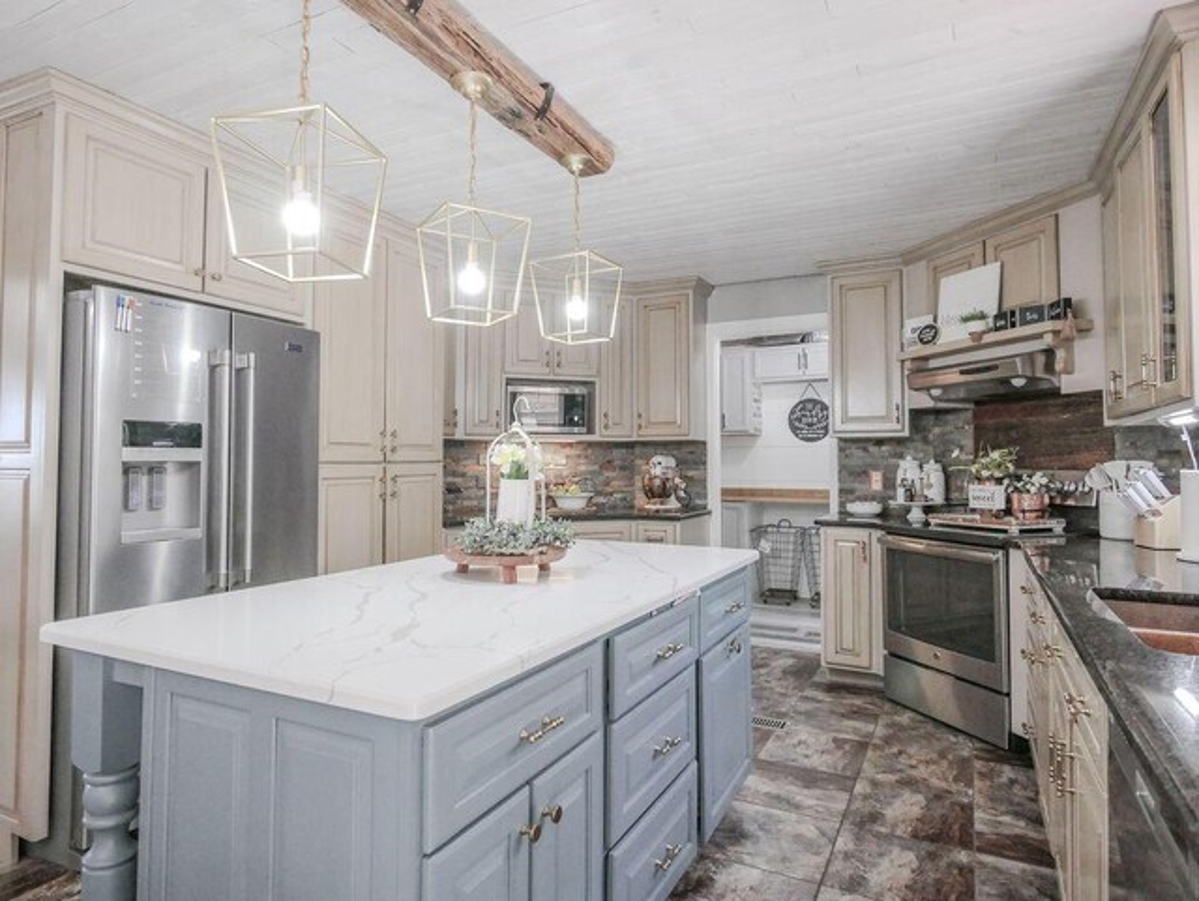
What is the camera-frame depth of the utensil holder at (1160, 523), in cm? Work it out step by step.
Edge pixels: (1173, 495), (1173, 551)
Actual size across the view: about 19.7 cm
Size in the image = 551 - 495 = 56 px
Focal length: about 720 px
Distance = focal length * actual size / size in the image = 720 * 19.7 / 56 = 253.3 cm
